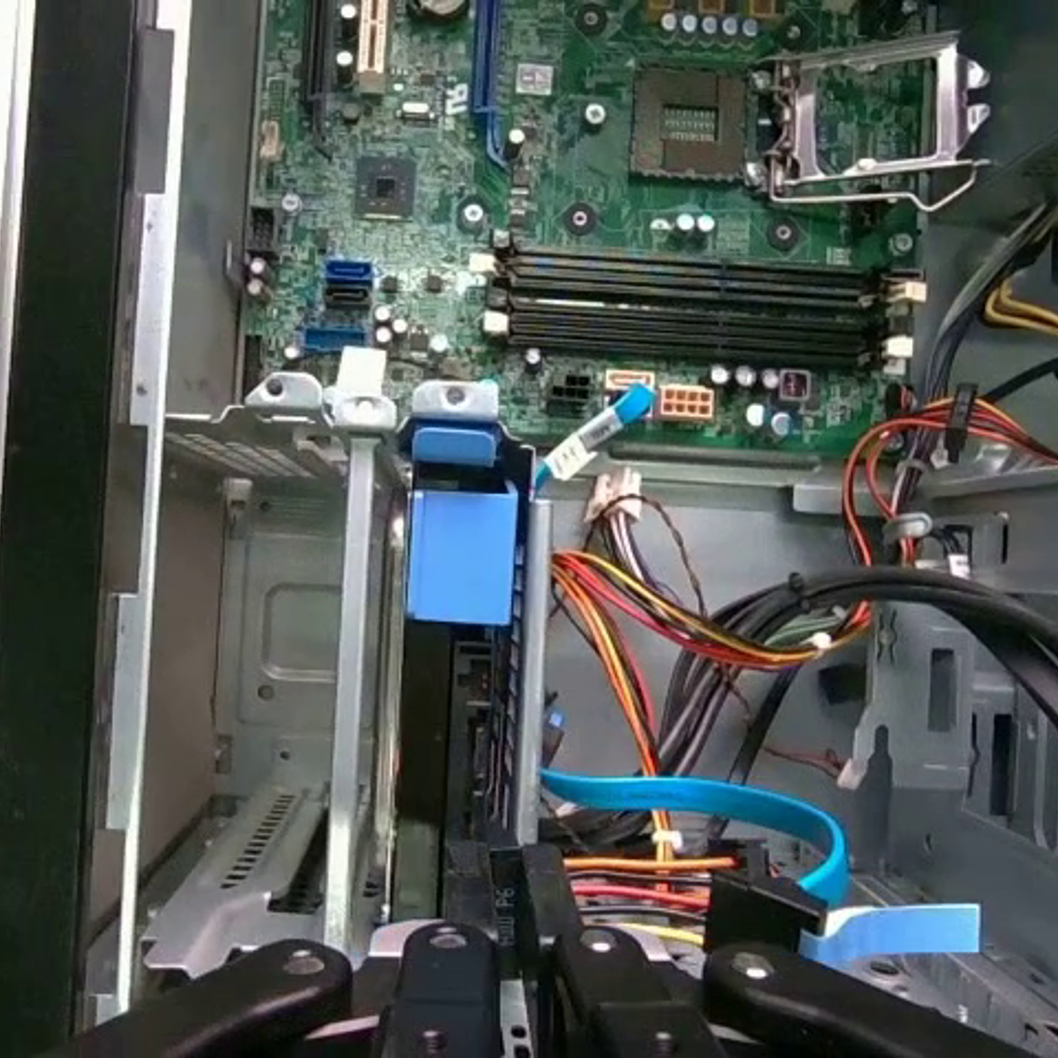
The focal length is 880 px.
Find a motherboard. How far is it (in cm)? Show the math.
Pixel: (508, 192)
Edges: (251, 210), (916, 228)
Apparent span = √((916 - 251)² + (228 - 210)²) = 665 px
True span ≈ 24.1 cm
Distance = focal length × true span / apparent span = 880 × 24.1 / 665 = 31.9 cm
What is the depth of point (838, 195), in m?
0.309
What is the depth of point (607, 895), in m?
0.163
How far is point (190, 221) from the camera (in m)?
0.256
